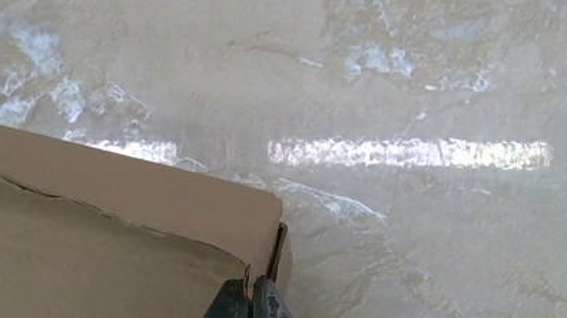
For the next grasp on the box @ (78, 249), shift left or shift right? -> Left
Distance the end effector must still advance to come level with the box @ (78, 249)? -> About 1.6 cm
